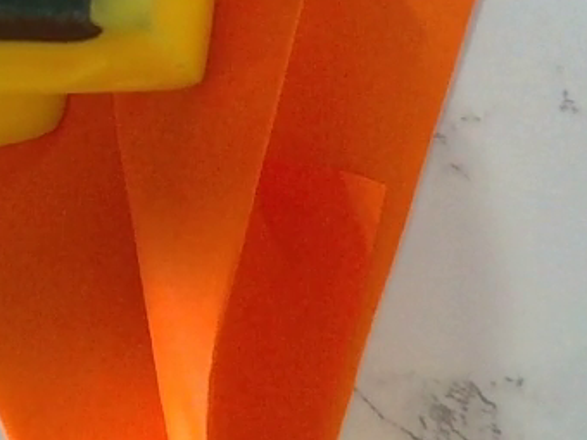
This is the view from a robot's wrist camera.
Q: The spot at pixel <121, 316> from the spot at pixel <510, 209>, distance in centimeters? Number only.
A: 5.9
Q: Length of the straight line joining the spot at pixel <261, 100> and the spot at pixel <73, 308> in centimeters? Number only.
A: 4.2
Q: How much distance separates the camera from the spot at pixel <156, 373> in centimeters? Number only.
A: 9.7
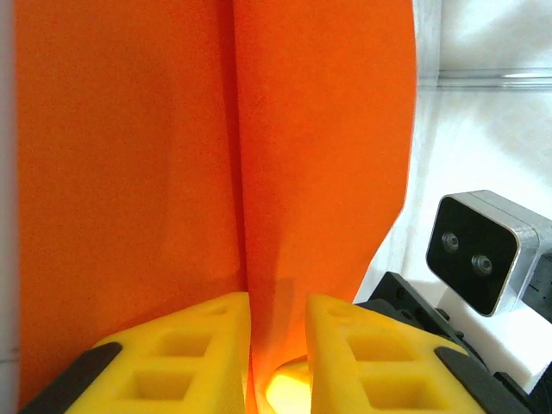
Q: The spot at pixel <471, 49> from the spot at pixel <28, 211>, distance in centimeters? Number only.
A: 78.5
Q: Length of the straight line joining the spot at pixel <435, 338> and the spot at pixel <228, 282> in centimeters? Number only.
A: 5.3
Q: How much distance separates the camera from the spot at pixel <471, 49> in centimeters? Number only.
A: 64.4
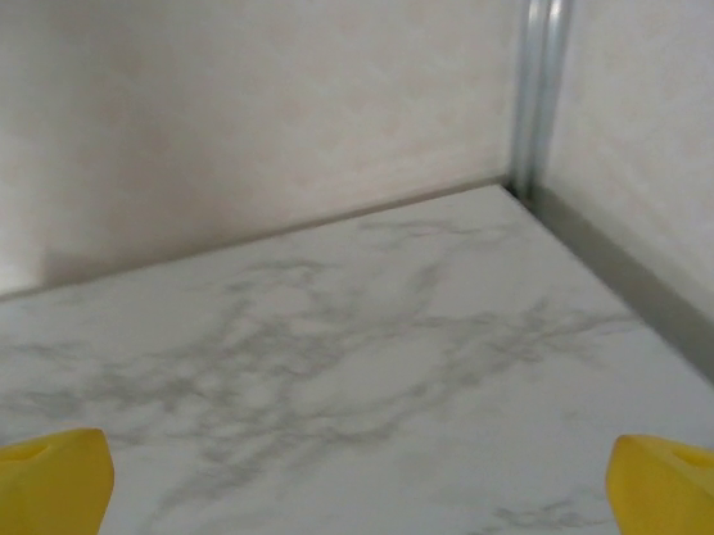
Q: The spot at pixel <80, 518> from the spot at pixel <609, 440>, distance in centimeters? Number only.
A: 33.0
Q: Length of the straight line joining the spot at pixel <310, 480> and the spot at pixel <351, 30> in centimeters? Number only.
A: 36.9
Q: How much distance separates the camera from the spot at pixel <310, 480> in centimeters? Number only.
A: 32.4
